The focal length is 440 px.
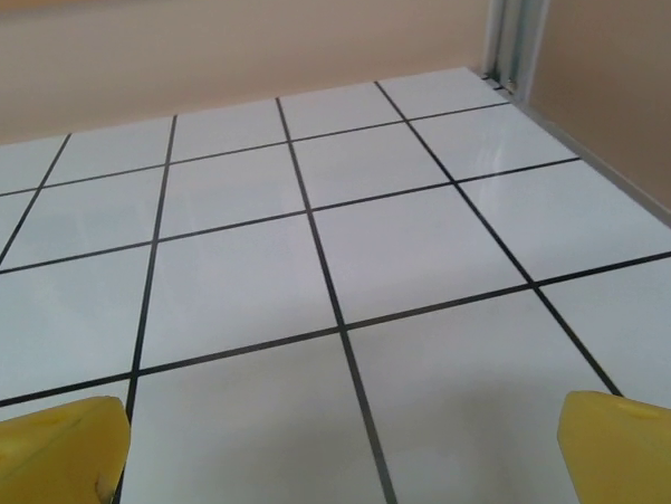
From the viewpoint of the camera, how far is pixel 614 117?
364 mm

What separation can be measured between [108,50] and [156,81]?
47 millimetres

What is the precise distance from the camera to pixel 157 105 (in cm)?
44.1

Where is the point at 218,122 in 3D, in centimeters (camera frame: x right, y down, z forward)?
(-10.7, -11.8, 40.2)

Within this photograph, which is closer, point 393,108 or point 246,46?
point 393,108

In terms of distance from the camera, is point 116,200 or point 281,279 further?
point 116,200

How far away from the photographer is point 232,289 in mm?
240

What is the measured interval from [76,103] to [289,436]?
410 millimetres

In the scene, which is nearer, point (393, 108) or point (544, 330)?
point (544, 330)

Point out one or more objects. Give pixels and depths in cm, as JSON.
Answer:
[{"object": "corner post", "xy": [513, 27], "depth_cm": 44.9}]

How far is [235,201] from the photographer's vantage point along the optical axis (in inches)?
12.00

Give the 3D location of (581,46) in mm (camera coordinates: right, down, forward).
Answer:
(217, -182, 389)

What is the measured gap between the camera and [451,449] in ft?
0.54

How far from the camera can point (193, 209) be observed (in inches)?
11.90

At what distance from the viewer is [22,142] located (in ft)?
1.34

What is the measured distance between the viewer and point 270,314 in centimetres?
22.4

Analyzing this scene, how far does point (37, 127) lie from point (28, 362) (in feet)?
1.03

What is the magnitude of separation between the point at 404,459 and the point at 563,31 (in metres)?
0.42
